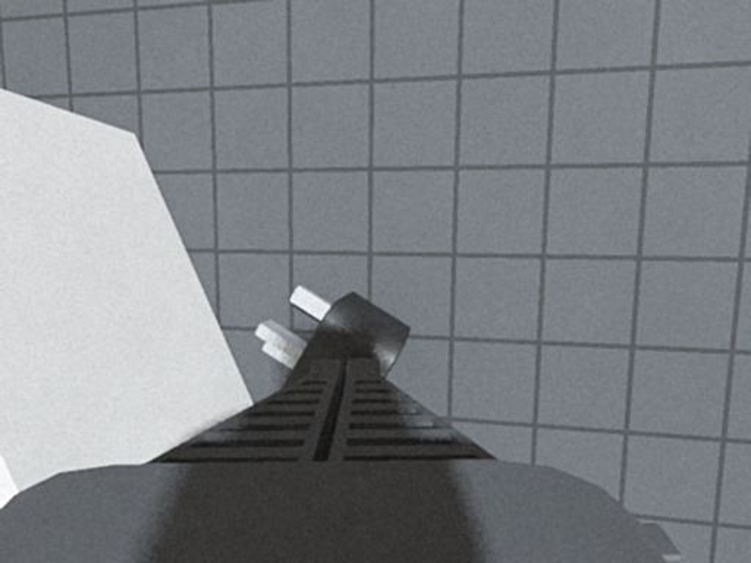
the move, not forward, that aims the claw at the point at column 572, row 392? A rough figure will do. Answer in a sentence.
Go 8 cm to the right and 2 cm down.
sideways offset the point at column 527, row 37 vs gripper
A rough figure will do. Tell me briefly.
Estimate: 6 cm to the right.
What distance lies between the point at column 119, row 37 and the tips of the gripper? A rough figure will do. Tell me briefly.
16 cm away.
